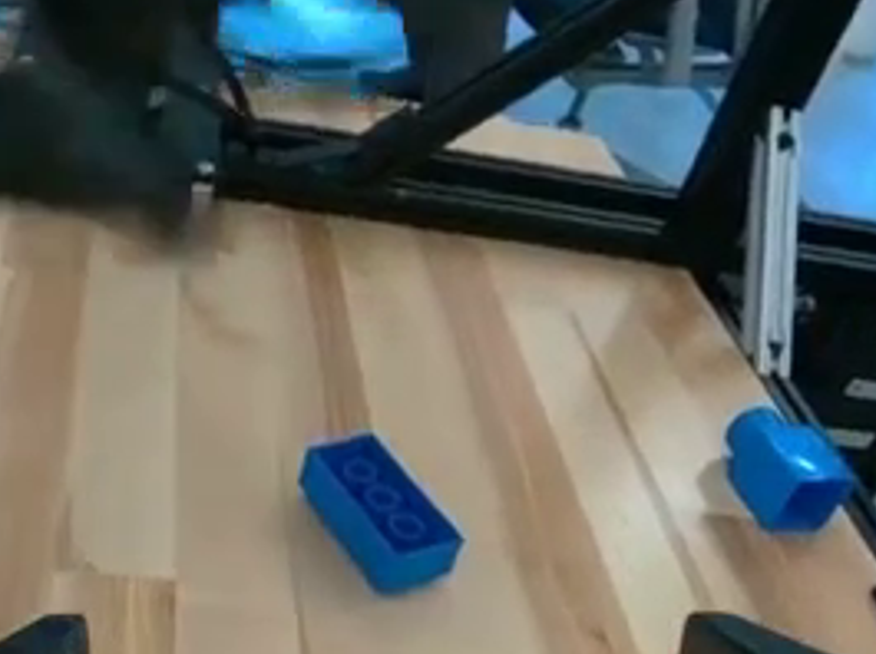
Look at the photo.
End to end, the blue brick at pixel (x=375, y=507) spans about 7 cm.
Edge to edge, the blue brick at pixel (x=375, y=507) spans 4 cm.
